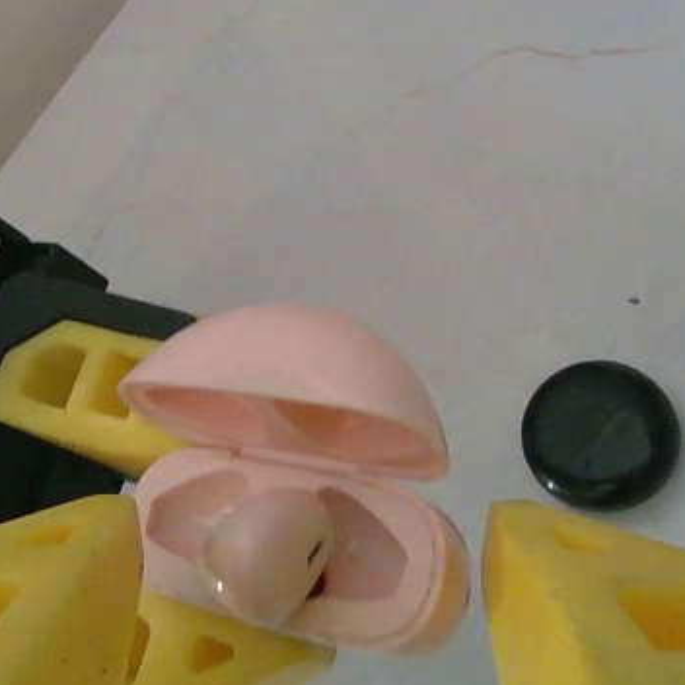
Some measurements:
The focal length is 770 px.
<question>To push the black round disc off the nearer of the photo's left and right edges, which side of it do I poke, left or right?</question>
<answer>Left</answer>
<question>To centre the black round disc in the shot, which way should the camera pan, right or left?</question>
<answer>Right</answer>
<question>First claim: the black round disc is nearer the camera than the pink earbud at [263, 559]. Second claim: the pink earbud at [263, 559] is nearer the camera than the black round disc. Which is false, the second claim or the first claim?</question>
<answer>The first claim</answer>
